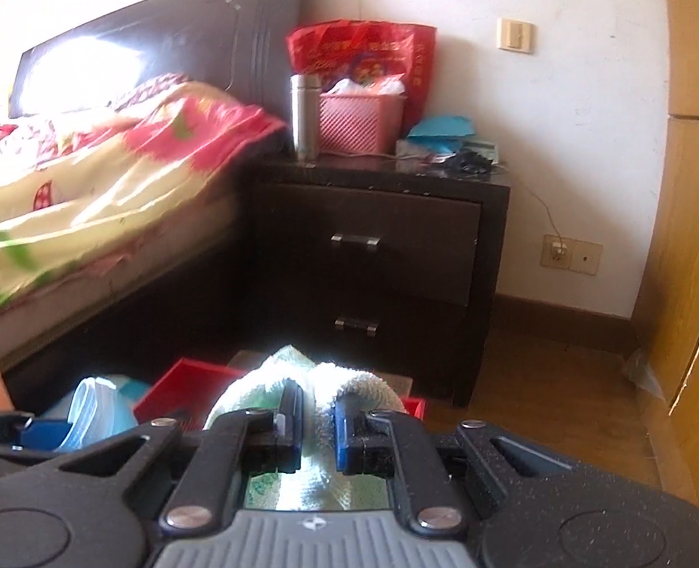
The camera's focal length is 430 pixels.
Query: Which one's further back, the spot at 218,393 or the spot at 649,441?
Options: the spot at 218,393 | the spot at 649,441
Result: the spot at 649,441
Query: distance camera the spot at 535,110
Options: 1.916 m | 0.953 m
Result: 0.953 m
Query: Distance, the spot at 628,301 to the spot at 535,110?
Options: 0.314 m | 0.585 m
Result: 0.585 m
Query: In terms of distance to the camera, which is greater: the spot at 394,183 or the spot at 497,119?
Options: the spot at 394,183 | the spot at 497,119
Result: the spot at 497,119
